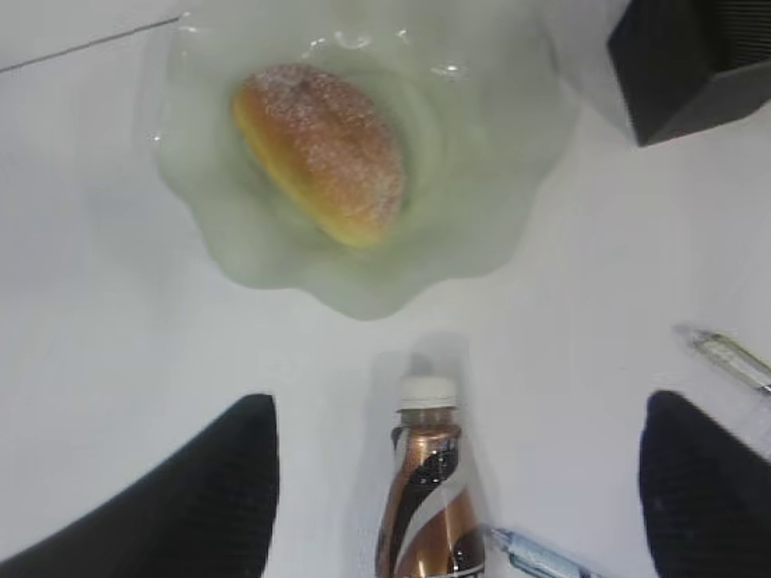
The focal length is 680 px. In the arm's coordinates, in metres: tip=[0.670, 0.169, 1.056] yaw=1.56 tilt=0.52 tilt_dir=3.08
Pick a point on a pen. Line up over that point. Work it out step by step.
Pen: pixel (528, 556)
Going straight down, the gripper lands at: (441, 390)
Offset right in the picture ≈ 0.049 m
Offset up in the picture ≈ -0.090 m
Picture right, in the arm's axes = (cos(yaw), sin(yaw)) = (cos(1.56), sin(1.56)) = (0.011, 1.000)
Picture up, in the arm's axes = (-sin(yaw), cos(yaw)) = (-1.000, 0.011)
Move = offset right * picture right + offset up * picture up = 0.049 * (0.011, 1.000) + (-0.090) * (-1.000, 0.011) = (0.091, 0.048) m
Goal = tip + move = (0.670, 0.169) + (0.091, 0.048) = (0.761, 0.217) m
Length of the move = sqrt(0.091^2 + 0.048^2) = 0.103 m
Lined up before the move (within 0.02 m)? 0.103 >= 0.02, so no
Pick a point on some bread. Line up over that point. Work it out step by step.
Bread: pixel (317, 136)
Going straight down, the gripper lands at: (441, 390)
Offset right in the picture ≈ -0.064 m
Offset up in the picture ≈ 0.127 m
Picture right, in the arm's axes = (cos(yaw), sin(yaw)) = (cos(1.56), sin(1.56)) = (0.011, 1.000)
Picture up, in the arm's axes = (-sin(yaw), cos(yaw)) = (-1.000, 0.011)
Move = offset right * picture right + offset up * picture up = -0.064 * (0.011, 1.000) + 0.127 * (-1.000, 0.011) = (-0.128, -0.063) m
Goal = tip + move = (0.670, 0.169) + (-0.128, -0.063) = (0.542, 0.106) m
Length of the move = sqrt((-0.128)^2 + (-0.063)^2) = 0.143 m
Lined up before the move (within 0.02 m)? 0.143 >= 0.02, so no
